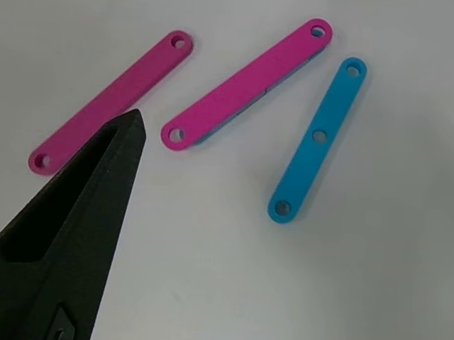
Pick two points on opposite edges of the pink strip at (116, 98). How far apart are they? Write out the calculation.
True span ≈ 12.8 cm
Opposite edges: (33, 171), (189, 35)
Span in pixels = sqrt((189 - 33)^2 + (171 - 35)^2) = 207 px
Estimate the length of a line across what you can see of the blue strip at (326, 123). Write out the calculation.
True span ≈ 11.8 cm
Opposite edges: (276, 221), (360, 59)
Span in pixels = sqrt((360 - 276)^2 + (221 - 59)^2) = 182 px
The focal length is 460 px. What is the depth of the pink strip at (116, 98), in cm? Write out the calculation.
Distance from the camera = focal length * true span / span in pixels = 460 * 12.8 / 207 = 28.4 cm
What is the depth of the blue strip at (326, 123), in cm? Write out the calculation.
Distance from the camera = focal length * true span / span in pixels = 460 * 11.8 / 182 = 29.8 cm
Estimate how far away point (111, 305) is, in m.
0.264
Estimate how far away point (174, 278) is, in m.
0.270
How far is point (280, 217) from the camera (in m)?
0.274
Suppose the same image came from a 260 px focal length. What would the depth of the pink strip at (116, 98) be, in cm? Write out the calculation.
Distance from the camera = focal length * true span / span in pixels = 260 * 12.8 / 207 = 16.1 cm
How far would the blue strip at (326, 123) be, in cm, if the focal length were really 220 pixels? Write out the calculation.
Distance from the camera = focal length * true span / span in pixels = 220 * 11.8 / 182 = 14.3 cm
